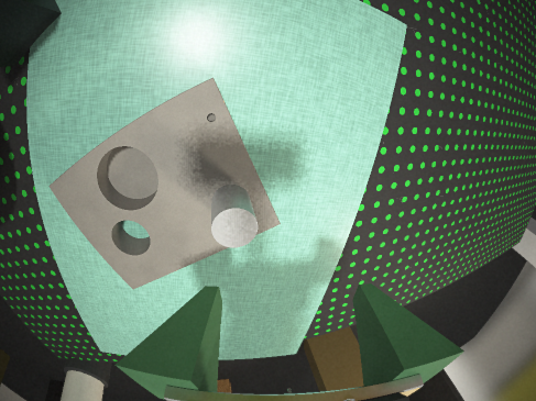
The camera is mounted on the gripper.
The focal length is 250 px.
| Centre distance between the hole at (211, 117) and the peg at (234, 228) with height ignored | 6.1 centimetres |
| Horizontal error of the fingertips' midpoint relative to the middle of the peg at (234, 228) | 2.8 centimetres |
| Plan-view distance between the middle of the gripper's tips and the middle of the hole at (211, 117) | 8.4 centimetres |
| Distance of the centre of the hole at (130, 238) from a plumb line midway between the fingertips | 10.5 centimetres |
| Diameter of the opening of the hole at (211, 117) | 0.6 centimetres |
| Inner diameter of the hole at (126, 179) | 4.7 centimetres |
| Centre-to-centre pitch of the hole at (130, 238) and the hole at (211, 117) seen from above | 11.1 centimetres |
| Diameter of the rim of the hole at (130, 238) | 3.3 centimetres |
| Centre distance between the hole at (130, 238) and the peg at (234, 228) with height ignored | 8.6 centimetres |
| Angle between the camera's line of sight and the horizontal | 61 deg |
